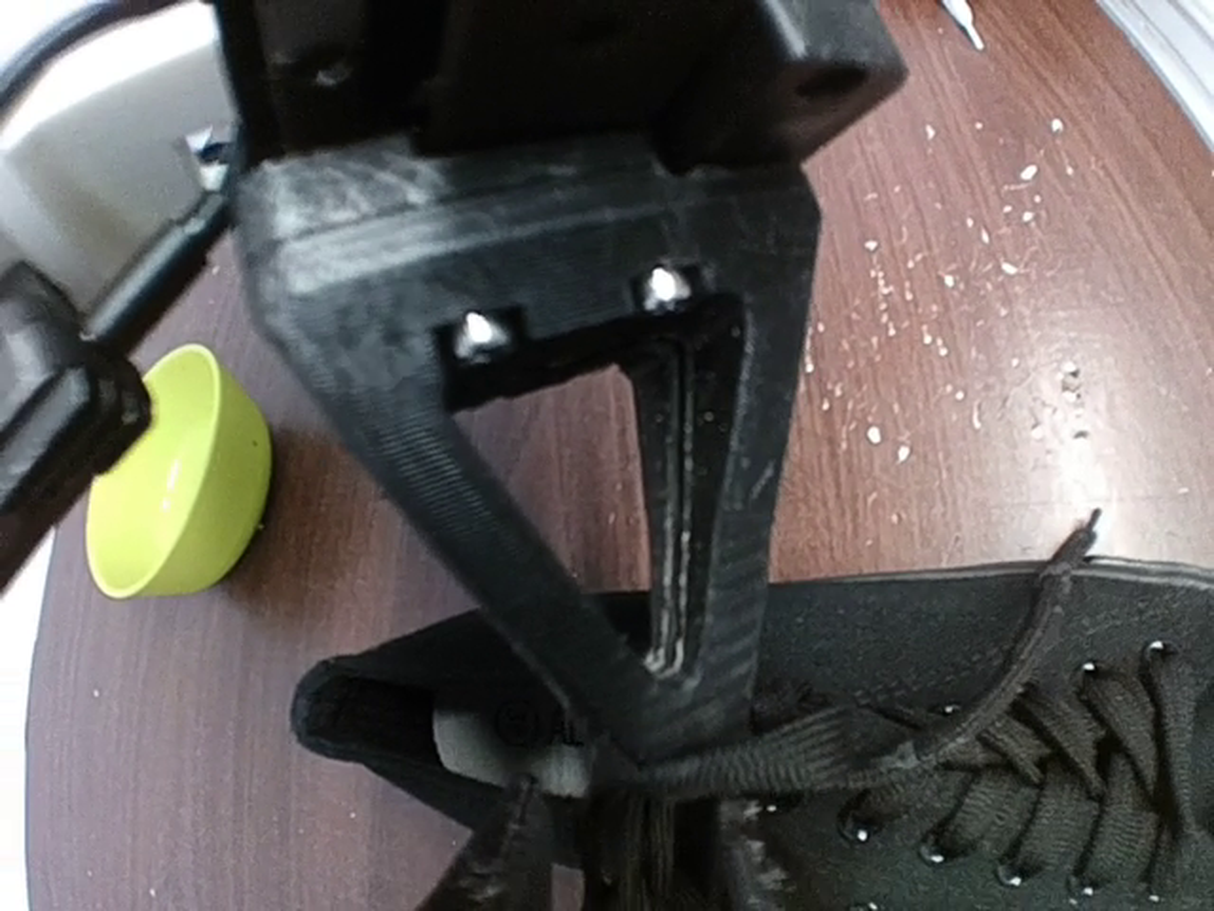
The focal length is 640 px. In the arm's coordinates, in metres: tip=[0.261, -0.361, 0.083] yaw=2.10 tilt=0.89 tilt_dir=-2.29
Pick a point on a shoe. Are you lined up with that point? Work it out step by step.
Shoe: at (975, 739)
Where the gripper would land if lowered vertically: (729, 776)
Offset right in the image ≈ 0.057 m
Offset up in the image ≈ 0.007 m
Image right, in the arm's axes = (cos(yaw), sin(yaw)) = (cos(2.10), sin(2.10)) = (-0.505, 0.863)
Image up, in the arm's axes = (-sin(yaw), cos(yaw)) = (-0.863, -0.505)
Move = offset right · image right + offset up · image up = 0.057 · (-0.505, 0.863) + 0.007 · (-0.863, -0.505) = (-0.035, 0.046) m
Goal = tip + move = (0.261, -0.361) + (-0.035, 0.046) = (0.226, -0.315) m
Length of the move = √((-0.035)² + 0.046²) = 0.058 m
Lined up (within 0.02 m)? 0.058 ≥ 0.02, so no
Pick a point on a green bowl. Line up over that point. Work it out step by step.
Green bowl: at (165, 507)
Where the gripper would land if lowered vertically: (729, 776)
Offset right in the image ≈ -0.260 m
Offset up in the image ≈ 0.098 m
Image right, in the arm's axes = (cos(yaw), sin(yaw)) = (cos(2.10), sin(2.10)) = (-0.505, 0.863)
Image up, in the arm's axes = (-sin(yaw), cos(yaw)) = (-0.863, -0.505)
Move = offset right · image right + offset up · image up = -0.260 · (-0.505, 0.863) + 0.098 · (-0.863, -0.505) = (0.047, -0.274) m
Goal = tip + move = (0.261, -0.361) + (0.047, -0.274) = (0.308, -0.635) m
Length of the move = √(0.047² + (-0.274)²) = 0.278 m
Already lined up (within 0.02 m)? 0.278 ≥ 0.02, so no
